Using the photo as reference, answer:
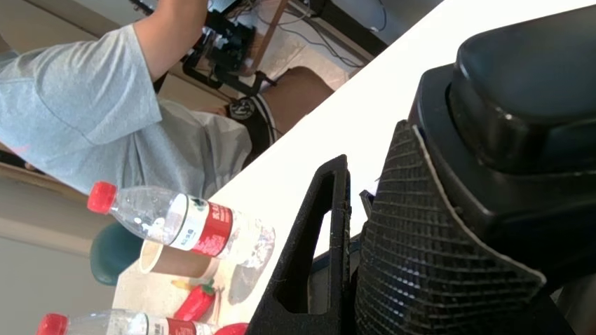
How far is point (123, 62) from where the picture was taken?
896mm

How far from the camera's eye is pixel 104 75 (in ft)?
2.943

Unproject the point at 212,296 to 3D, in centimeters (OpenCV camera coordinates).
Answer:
(-11.8, 17.9, 64.1)

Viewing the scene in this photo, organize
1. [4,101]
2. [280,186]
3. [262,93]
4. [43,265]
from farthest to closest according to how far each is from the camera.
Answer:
1. [43,265]
2. [262,93]
3. [4,101]
4. [280,186]

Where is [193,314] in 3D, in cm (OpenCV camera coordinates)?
(-14.2, 20.3, 63.6)

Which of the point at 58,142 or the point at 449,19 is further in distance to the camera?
the point at 58,142

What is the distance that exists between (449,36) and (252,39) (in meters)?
0.756

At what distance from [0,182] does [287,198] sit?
1.881m

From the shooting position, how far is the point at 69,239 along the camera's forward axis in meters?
2.062

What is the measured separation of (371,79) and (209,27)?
0.719m

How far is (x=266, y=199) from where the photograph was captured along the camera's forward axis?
644 mm

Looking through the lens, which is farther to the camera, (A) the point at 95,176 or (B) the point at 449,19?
(A) the point at 95,176

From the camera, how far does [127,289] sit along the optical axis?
3.224 feet

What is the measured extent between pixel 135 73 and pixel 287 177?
44.5 centimetres

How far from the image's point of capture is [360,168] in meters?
0.492

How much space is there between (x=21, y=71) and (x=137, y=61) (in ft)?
0.685

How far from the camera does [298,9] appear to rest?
4.654 ft

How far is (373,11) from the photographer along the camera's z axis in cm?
176.5

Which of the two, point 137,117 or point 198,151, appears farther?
point 198,151

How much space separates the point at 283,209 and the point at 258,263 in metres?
0.076

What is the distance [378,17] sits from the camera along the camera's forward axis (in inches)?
70.04

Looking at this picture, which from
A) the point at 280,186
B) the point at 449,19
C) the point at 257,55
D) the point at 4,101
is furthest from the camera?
the point at 257,55

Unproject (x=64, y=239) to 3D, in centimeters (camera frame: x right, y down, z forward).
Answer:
(-99.0, 31.2, 205.5)
